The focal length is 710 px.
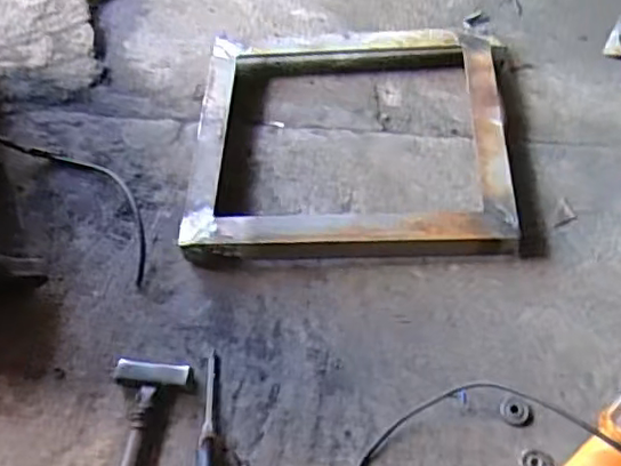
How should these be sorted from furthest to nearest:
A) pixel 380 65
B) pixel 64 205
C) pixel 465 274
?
pixel 380 65 → pixel 64 205 → pixel 465 274

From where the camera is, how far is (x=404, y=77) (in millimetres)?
1043

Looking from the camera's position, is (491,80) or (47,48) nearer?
(491,80)

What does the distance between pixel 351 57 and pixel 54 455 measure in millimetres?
679

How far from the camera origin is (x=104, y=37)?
115.0cm

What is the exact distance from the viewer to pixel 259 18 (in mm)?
1140

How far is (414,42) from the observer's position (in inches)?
40.21

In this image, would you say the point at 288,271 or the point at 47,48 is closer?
the point at 288,271

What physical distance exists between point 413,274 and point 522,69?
38.7cm

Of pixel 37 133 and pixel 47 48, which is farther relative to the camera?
pixel 47 48

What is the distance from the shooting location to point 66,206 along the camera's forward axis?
0.943 m

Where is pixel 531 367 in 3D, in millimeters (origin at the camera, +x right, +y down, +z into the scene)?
(239, 145, 754)

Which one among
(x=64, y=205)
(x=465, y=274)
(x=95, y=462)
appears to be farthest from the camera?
(x=64, y=205)

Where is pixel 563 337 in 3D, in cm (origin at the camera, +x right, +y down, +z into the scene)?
(28.2, 11.7, 77.4)

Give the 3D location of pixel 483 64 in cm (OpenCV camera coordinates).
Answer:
(24.0, -23.4, 97.0)

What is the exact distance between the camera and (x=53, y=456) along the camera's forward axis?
29.88 inches

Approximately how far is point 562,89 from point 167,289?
24.05 inches

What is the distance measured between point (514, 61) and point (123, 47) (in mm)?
607

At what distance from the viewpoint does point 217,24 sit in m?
1.147

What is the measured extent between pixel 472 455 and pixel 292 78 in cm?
59.3

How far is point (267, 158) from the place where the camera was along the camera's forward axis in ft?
3.121

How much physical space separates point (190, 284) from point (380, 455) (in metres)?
0.303

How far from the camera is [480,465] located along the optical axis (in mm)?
709
